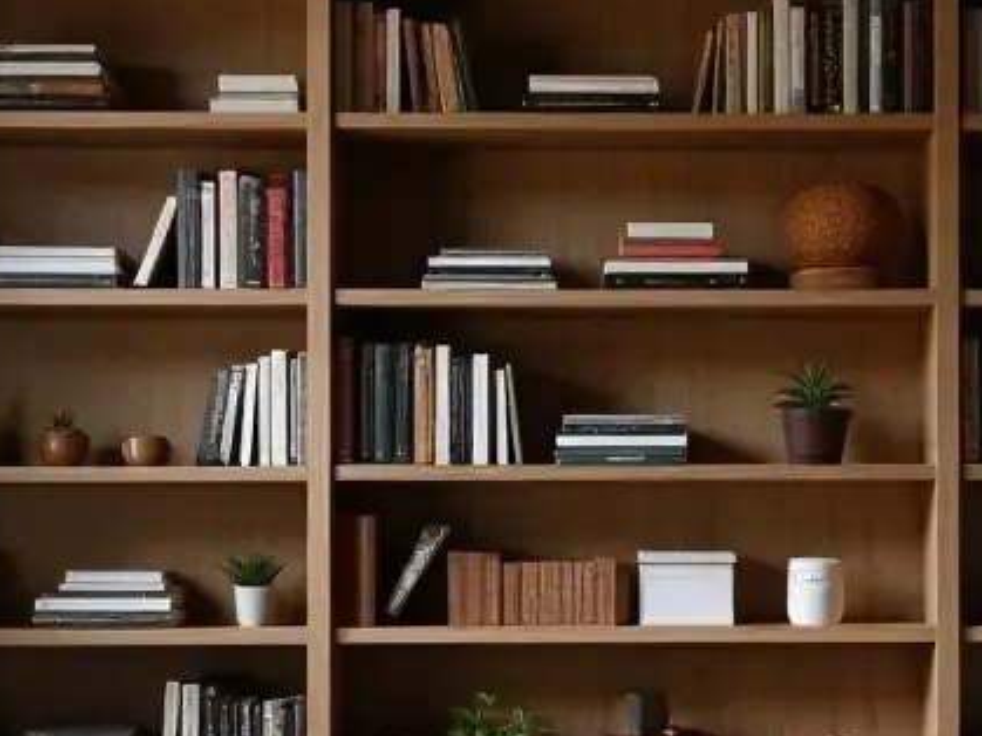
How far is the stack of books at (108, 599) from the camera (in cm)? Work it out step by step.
Edge pixels: (34, 601), (186, 601)
Actual size ≈ 27.0 cm
Size in the image = 186 − 34 = 152 px
Focal length ≈ 2640 px
Distance = focal length × actual size / size in the image = 2640 × 27.0 / 152 = 468.9 cm
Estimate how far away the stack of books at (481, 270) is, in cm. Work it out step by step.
Edge pixels: (423, 271), (556, 271)
Actual size ≈ 23.4 cm
Size in the image = 556 − 423 = 133 px
Distance = focal length × actual size / size in the image = 2640 × 23.4 / 133 = 464.5 cm
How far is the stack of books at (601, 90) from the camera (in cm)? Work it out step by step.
Edge pixels: (524, 92), (661, 92)
Actual size ≈ 24.2 cm
Size in the image = 661 − 524 = 137 px
Distance = focal length × actual size / size in the image = 2640 × 24.2 / 137 = 466.3 cm
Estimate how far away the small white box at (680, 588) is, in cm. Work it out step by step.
Edge pixels: (636, 588), (735, 588)
Actual size ≈ 17.7 cm
Size in the image = 735 − 636 = 99 px
Distance = focal length × actual size / size in the image = 2640 × 17.7 / 99 = 472.0 cm
